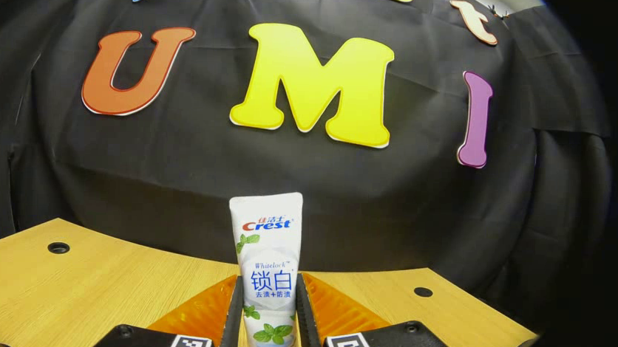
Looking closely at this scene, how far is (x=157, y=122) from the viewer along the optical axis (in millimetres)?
404

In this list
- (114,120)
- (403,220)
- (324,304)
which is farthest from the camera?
(403,220)

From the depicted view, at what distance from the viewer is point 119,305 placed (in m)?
0.194

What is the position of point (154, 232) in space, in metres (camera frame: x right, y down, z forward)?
(-0.319, 0.142, 0.406)

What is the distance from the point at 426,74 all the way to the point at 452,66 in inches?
5.25

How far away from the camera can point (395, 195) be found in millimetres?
508

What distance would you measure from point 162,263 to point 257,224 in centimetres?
37.2

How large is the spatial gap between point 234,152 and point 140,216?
10.27 inches

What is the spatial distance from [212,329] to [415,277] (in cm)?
58.7

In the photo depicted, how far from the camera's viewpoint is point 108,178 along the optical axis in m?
0.375

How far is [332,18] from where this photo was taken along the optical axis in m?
0.466

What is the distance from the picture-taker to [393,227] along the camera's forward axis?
519 millimetres

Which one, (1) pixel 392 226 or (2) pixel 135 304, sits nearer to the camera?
(2) pixel 135 304

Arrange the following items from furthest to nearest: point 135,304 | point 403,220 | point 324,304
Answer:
point 403,220, point 135,304, point 324,304

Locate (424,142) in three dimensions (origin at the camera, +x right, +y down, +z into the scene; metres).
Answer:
(0.280, -0.083, 0.517)

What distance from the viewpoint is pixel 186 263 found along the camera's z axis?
1.258 feet

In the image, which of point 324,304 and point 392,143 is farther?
point 392,143

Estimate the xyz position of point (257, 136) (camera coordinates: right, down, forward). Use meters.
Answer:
(-0.099, -0.084, 0.449)

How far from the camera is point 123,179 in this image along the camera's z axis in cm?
38.6

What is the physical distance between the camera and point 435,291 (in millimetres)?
437

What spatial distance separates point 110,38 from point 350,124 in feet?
2.223

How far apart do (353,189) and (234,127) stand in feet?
0.921

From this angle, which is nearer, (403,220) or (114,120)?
(114,120)
